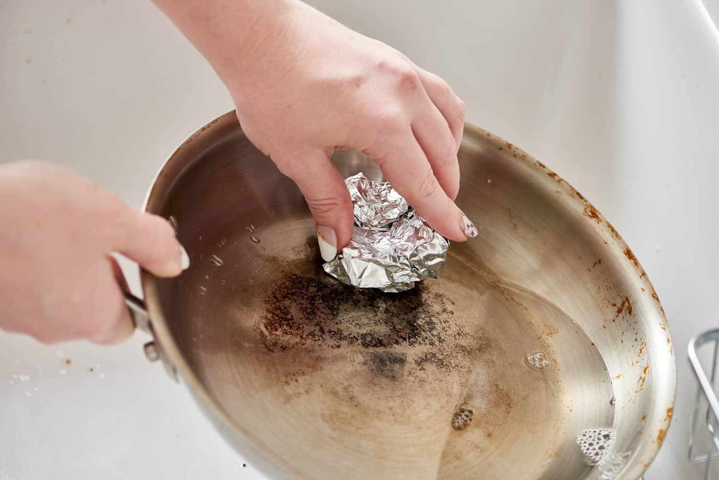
Operator: How about the crumpled aluminum foil ball at pixel (386,242), does it exceed 3.4 cm across?
Robot: yes
